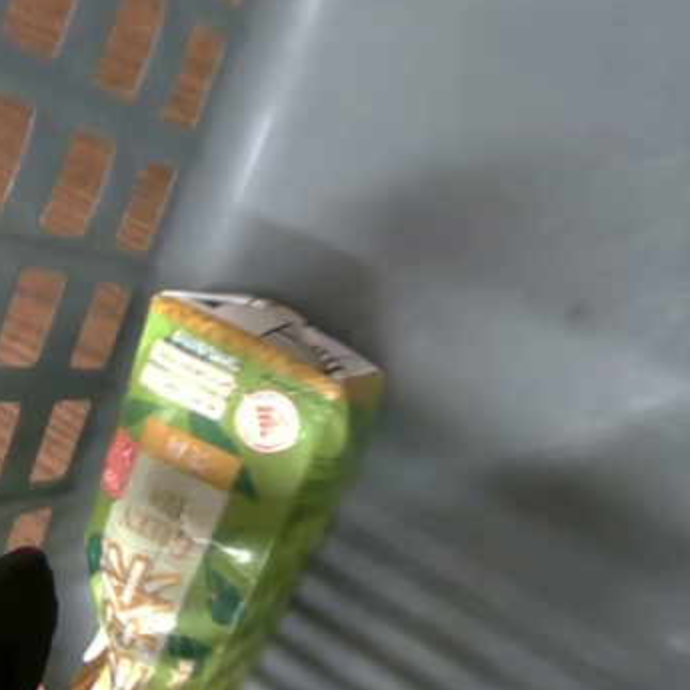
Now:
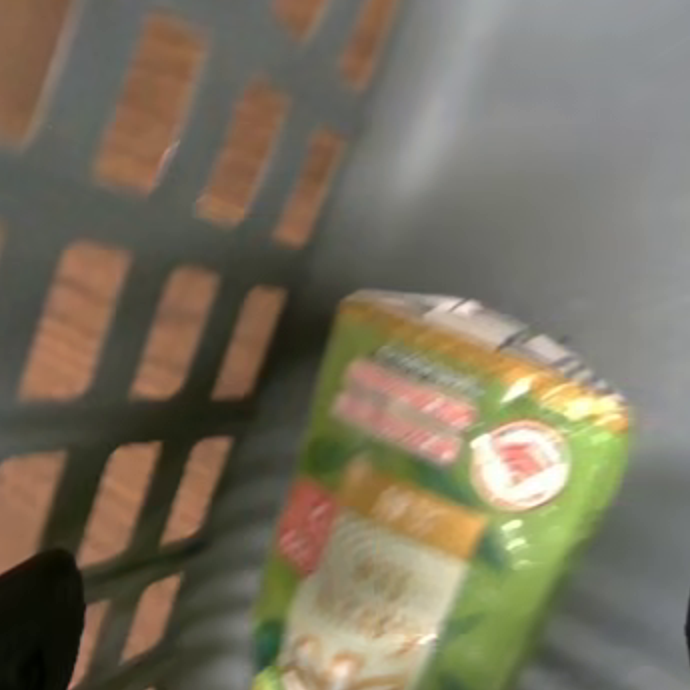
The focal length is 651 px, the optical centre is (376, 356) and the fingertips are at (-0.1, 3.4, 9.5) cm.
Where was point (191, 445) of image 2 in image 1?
[52, 404]
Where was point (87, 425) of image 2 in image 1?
out of view
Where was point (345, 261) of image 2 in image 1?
[185, 259]
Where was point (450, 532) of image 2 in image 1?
[217, 469]
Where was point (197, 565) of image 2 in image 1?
[63, 502]
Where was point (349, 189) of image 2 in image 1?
[185, 203]
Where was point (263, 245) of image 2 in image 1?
[106, 250]
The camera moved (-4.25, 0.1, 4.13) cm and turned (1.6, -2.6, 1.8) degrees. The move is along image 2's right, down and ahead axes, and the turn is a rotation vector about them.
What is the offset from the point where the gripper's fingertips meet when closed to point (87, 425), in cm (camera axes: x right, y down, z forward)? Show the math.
Same point in image 1: out of view, so can't triangulate
Depth by eye: about 11.0 cm
Right of the camera = (x - centre x) * depth / focal length = (87 - 376) * 11.0 / 651 = -4.9 cm
Down from the camera = (y - centre y) * depth / focal length = (425 - 356) * 11.0 / 651 = 1.2 cm
Offset = (right, down, depth) - fingertips = (-4.9, 1.2, 11.0) - (-0.1, 3.4, 9.5) = (-4.8, -2.2, 1.5) cm
Is that point where the fingertips would close? no
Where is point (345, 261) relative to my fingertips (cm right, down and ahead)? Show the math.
Same point in image 1: (185, 259)
Lens distortion: small
Without the rotation = (185, 259) rotated by (-1.6, 2.6, -1.8) degrees = (215, 284)
Disparity in x = 215 - 345 = -130 px
Pixels from centre = 215 - 376 = -161 px
Depth = (focal length * move right - pixels from centre * move ahead) / disparity = (651 * (-4.25) - (-161) * 4.13) / (-130) = (-2766.75 - (-664.93)) / (-130) = -2101.82 / (-130) = 16.2 cm
Right of the camera = (x - centre x) * depth / focal length = (345 - 376) * 16.2 / 651 = -0.8 cm
Down from the camera = (y - centre y) * depth / focal length = (261 - 356) * 16.2 / 651 = -2.4 cm
Offset = (right, down, depth) - fingertips = (-0.8, -2.4, 16.2) - (-0.1, 3.4, 9.5) = (-0.7, -5.8, 6.7) cm
Is that point where the fingertips would close? no
